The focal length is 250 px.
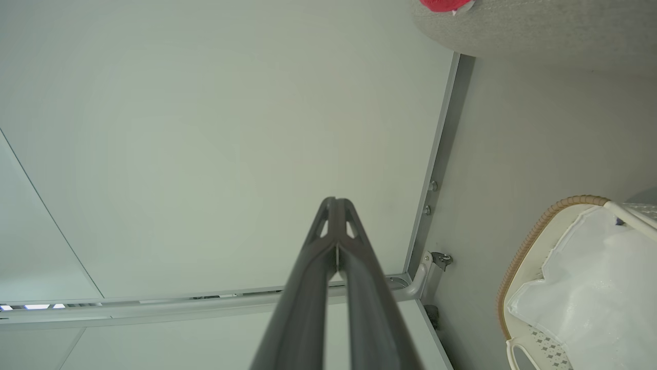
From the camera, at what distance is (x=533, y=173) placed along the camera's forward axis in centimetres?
52.4

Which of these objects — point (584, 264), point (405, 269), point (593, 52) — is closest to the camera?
point (593, 52)

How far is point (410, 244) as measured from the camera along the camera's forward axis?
972 millimetres

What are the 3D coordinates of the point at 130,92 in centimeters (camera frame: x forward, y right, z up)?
(60.9, -49.0, 22.5)

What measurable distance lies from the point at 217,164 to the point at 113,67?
1.087ft

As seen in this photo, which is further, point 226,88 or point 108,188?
point 108,188

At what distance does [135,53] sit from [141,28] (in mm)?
59

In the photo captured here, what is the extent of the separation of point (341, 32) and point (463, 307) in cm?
87.0

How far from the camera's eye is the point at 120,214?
76.6 centimetres

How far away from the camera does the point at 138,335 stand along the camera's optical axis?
772mm

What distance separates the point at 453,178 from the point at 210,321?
3.041 feet

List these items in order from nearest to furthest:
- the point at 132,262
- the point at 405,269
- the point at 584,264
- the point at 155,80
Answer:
the point at 584,264 → the point at 155,80 → the point at 132,262 → the point at 405,269

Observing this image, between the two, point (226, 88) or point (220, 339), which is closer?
point (226, 88)

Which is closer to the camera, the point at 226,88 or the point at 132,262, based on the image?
the point at 226,88

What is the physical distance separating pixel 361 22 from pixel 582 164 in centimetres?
53.9

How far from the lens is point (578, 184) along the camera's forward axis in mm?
433

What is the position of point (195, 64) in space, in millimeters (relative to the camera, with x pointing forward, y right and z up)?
(603, -320, 289)

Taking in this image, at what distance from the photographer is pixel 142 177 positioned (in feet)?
2.345

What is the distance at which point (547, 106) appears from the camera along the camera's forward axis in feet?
1.588

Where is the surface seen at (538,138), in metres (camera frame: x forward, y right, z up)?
(0.507, 0.437, 0.093)

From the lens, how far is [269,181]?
775mm

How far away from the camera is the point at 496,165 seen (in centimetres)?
62.7

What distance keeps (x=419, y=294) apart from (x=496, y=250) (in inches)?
14.62
